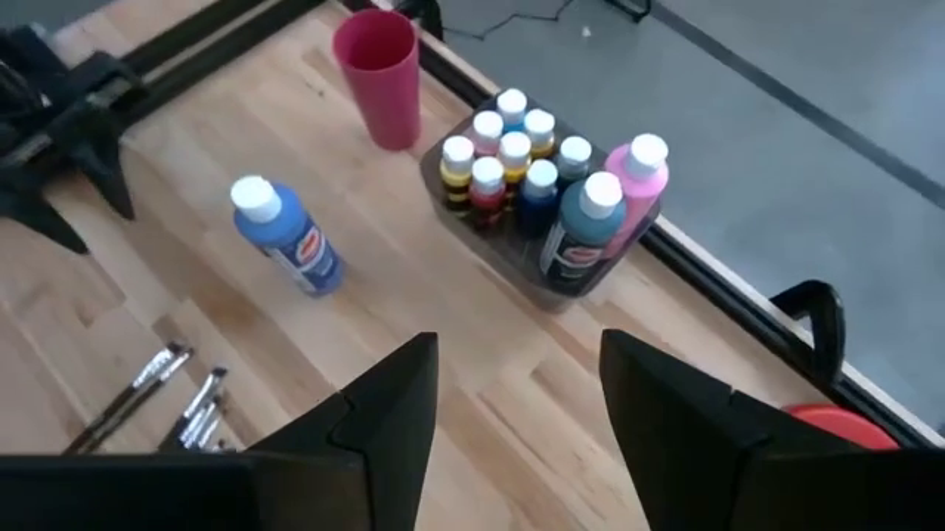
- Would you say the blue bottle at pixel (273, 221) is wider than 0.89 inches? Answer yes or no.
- Yes.
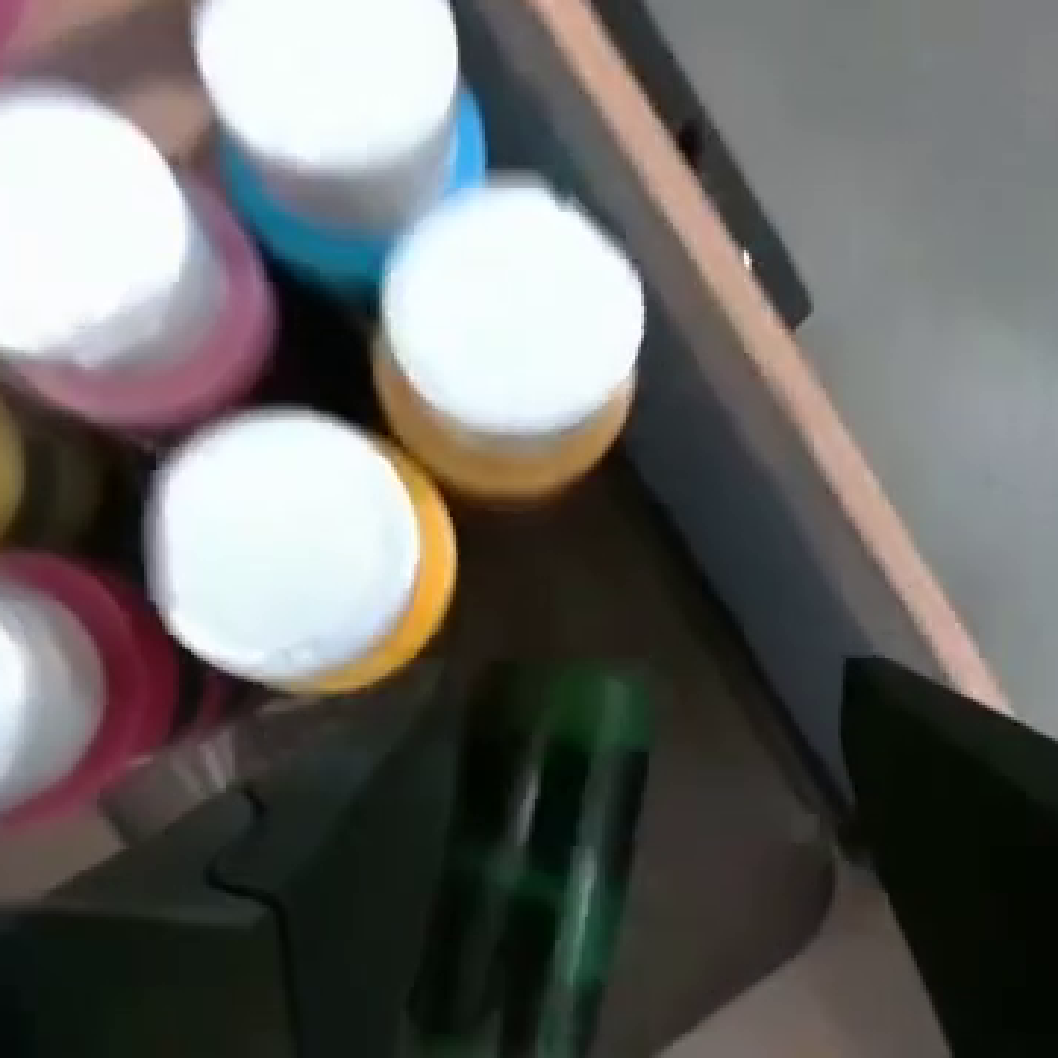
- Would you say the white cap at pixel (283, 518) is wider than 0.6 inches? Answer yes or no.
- Yes.
